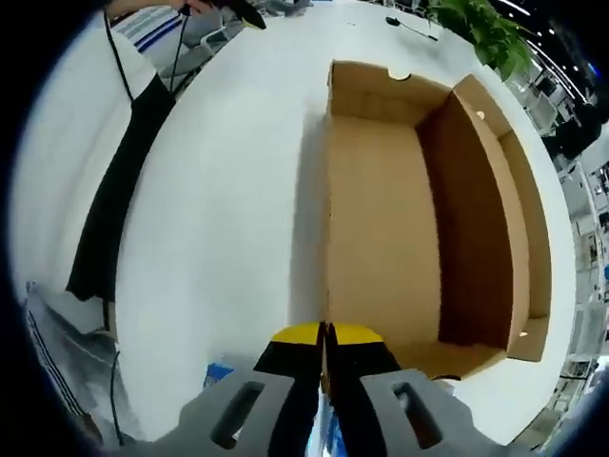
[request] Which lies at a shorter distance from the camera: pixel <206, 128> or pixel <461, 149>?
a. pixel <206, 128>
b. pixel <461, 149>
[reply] b. pixel <461, 149>
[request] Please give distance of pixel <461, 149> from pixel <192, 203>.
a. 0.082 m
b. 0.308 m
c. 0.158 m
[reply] b. 0.308 m
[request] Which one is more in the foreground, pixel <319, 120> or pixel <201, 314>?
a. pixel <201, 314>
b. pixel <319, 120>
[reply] a. pixel <201, 314>
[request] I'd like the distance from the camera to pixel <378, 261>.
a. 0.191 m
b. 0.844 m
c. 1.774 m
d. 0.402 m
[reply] a. 0.191 m
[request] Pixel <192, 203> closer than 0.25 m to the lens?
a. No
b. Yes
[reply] b. Yes
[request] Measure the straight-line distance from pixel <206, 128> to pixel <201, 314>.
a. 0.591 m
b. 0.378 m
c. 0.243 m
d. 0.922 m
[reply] c. 0.243 m
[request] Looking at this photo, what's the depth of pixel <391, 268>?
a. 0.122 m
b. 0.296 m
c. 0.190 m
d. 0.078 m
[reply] c. 0.190 m
